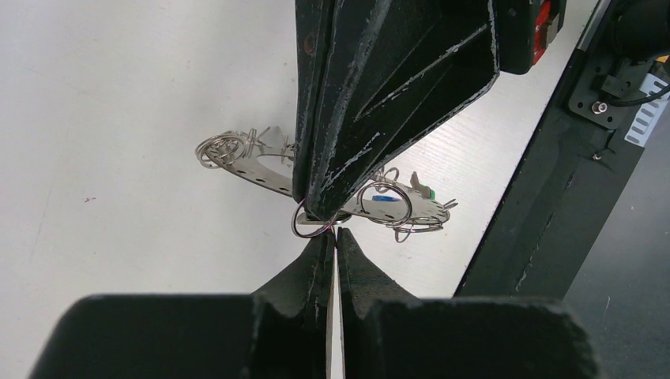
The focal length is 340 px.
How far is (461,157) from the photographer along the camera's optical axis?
37.0 centimetres

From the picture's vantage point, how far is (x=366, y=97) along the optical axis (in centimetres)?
10.1

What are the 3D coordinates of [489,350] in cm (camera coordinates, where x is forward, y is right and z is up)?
(3.0, 1.3, -1.4)

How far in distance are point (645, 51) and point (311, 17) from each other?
0.399 m

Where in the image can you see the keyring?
(261,172)

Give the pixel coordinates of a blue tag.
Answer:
(382,199)

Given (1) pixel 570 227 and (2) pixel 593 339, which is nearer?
(1) pixel 570 227

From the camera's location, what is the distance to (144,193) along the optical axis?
0.351m

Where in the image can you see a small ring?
(298, 228)

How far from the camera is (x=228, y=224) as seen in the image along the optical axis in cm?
36.5

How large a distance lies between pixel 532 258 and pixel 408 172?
18.5cm

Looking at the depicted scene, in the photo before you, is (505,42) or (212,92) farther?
(212,92)

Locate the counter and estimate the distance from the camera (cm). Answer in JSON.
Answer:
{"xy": [118, 95], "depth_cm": 33.0}

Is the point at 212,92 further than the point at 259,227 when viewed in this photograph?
No

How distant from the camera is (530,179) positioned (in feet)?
1.252

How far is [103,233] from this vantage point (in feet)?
1.167

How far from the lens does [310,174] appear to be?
0.359 feet

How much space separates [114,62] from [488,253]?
0.440 m

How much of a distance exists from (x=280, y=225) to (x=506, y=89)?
279 mm

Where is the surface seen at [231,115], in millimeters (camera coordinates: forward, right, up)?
(343, -107, 77)

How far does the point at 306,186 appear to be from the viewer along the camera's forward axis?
0.373 ft
